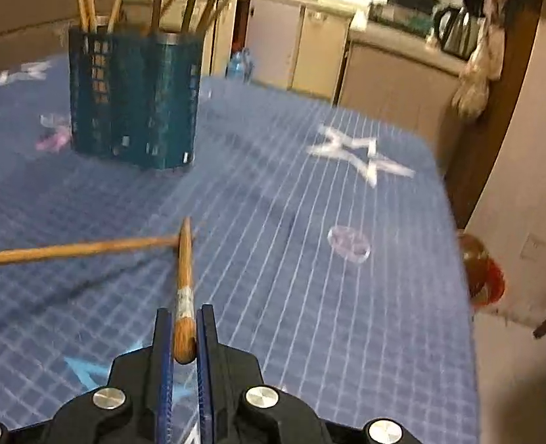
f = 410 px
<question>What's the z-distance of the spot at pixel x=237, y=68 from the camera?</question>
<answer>about 261.2 cm</answer>
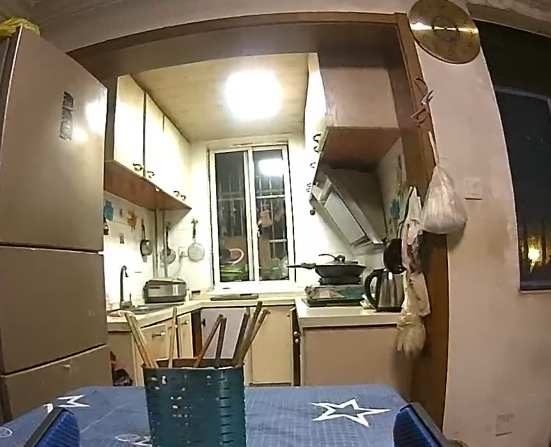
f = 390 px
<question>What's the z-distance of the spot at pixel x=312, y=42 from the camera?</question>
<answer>about 177.1 cm</answer>
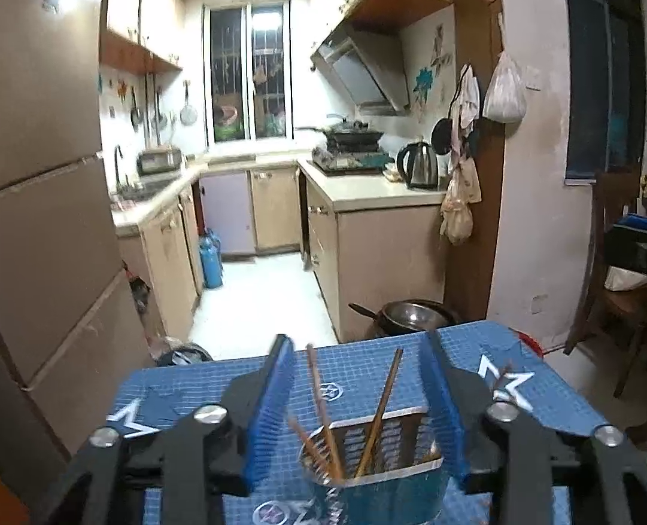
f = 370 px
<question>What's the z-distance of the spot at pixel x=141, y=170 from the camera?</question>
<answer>about 264.8 cm</answer>
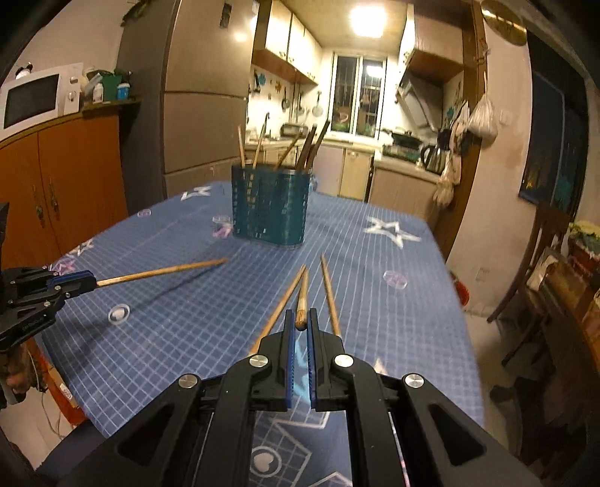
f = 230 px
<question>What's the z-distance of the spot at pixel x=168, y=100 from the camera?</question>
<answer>about 64.5 cm</answer>
